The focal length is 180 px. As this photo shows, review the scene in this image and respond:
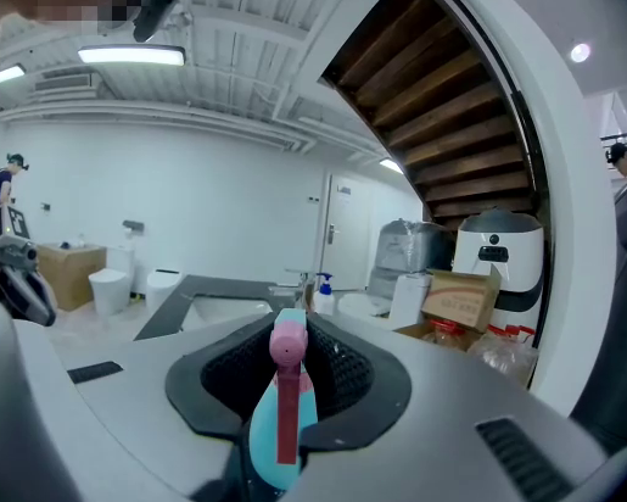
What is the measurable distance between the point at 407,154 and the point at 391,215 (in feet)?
6.58

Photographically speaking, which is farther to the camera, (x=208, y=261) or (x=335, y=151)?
(x=335, y=151)

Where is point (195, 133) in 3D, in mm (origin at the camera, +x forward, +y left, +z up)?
(1937, 1646, 1625)

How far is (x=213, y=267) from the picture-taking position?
2321mm

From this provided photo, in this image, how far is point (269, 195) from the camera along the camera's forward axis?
254.9 cm

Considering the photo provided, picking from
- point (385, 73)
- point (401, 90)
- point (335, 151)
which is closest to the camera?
point (385, 73)

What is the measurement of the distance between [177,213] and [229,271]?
1070 millimetres

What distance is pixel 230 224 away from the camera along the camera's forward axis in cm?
235.7

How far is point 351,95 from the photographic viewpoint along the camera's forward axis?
144.9cm

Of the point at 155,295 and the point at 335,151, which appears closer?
the point at 155,295

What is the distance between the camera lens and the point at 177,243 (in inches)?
81.25

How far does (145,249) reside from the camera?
73.76 inches

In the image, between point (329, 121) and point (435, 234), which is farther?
point (329, 121)

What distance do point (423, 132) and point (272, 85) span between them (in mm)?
1559

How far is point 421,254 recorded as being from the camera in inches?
52.66

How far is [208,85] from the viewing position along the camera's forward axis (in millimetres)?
1495

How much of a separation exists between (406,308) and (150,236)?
111.67 inches

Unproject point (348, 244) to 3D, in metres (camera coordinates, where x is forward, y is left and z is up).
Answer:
(3.237, -0.623, 0.112)

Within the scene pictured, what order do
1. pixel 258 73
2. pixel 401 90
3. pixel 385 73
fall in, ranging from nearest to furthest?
1. pixel 385 73
2. pixel 401 90
3. pixel 258 73

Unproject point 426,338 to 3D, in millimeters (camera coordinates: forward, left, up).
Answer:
(761, -518, -406)

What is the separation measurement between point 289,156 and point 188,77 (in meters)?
1.80

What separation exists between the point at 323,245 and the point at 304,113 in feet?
6.57

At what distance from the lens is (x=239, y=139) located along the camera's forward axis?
87.77 inches
